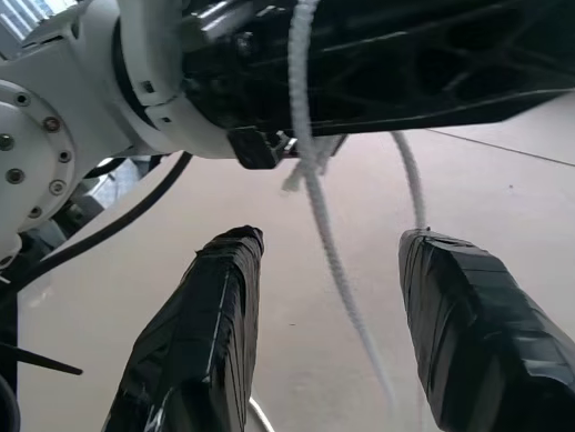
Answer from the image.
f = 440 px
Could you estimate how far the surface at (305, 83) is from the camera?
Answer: Roughly 3.1 inches
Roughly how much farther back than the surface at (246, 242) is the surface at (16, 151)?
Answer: Roughly 2.1 inches
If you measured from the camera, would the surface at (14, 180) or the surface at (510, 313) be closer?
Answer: The surface at (510, 313)
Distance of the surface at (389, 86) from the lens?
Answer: Roughly 2.9 inches
